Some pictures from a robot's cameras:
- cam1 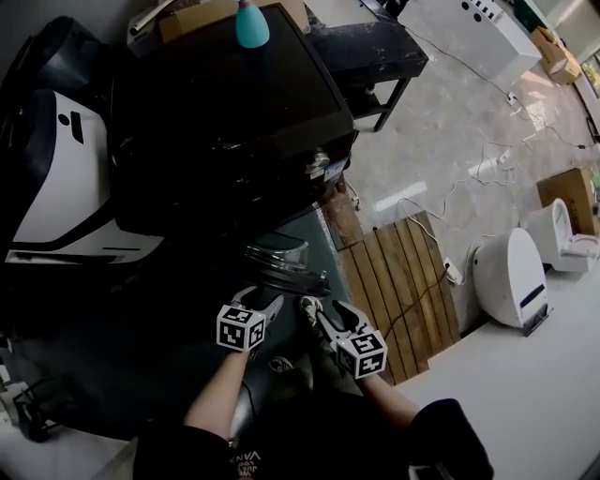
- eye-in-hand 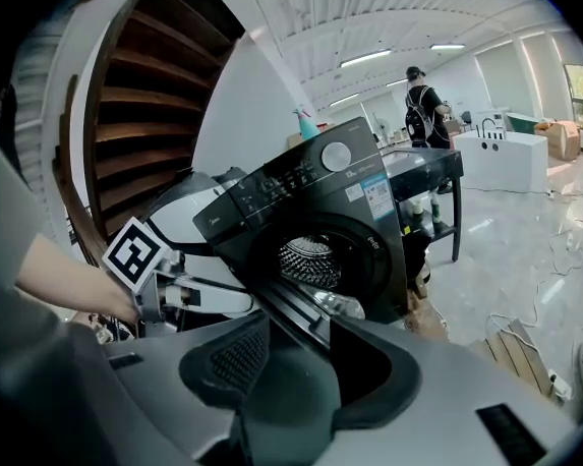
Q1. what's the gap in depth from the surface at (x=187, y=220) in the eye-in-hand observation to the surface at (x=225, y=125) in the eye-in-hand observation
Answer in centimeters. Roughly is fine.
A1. 83 centimeters.

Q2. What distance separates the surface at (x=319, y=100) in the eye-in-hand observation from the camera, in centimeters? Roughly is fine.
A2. 450 centimeters.

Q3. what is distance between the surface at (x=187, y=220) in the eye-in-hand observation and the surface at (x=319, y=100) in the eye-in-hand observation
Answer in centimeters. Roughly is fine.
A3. 623 centimeters.

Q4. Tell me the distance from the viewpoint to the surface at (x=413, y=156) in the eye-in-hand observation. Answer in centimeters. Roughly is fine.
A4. 78 centimeters.

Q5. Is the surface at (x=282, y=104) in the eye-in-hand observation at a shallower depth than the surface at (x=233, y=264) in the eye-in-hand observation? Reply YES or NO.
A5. NO.

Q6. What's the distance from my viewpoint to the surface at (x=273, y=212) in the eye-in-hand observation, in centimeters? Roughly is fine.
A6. 41 centimeters.

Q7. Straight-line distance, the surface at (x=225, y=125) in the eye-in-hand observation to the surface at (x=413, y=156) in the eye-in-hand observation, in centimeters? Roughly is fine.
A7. 185 centimeters.

